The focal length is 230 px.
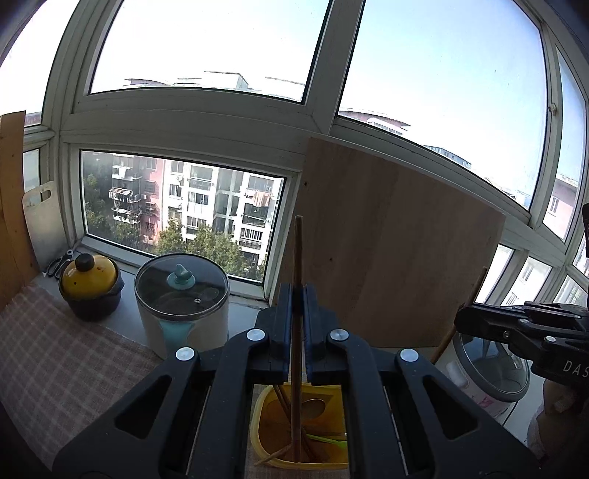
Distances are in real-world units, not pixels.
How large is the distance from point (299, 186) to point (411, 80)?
1.256 ft

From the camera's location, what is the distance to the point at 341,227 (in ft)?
1.336

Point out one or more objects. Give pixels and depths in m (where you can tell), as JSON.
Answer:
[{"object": "green utensil", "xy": [328, 439]}, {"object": "dark chopstick", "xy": [296, 258]}, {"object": "glass-lidded pot", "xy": [182, 295]}, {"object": "spoon", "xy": [313, 405], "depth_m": 0.208}, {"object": "checked cloth", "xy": [55, 350]}, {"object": "yellow holder", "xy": [263, 439]}]

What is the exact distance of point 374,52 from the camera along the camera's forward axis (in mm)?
368

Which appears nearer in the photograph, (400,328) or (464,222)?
(464,222)

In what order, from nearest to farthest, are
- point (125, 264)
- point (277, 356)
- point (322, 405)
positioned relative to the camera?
point (277, 356) → point (322, 405) → point (125, 264)

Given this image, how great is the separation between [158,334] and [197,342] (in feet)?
0.213

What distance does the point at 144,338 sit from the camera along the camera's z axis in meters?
0.348

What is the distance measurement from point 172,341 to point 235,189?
1.129 ft

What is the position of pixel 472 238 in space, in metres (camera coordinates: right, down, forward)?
(0.425, 0.015, 0.422)

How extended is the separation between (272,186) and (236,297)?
29.0 cm

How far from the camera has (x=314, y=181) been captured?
0.386 m

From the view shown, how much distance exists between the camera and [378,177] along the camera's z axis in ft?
1.261

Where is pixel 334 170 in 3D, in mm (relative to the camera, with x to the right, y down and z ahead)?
(67, -108, 381)

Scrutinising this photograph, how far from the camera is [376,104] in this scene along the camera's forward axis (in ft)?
1.389

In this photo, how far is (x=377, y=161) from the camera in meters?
0.377

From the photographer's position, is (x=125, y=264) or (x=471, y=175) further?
(x=125, y=264)

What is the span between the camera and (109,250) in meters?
0.513
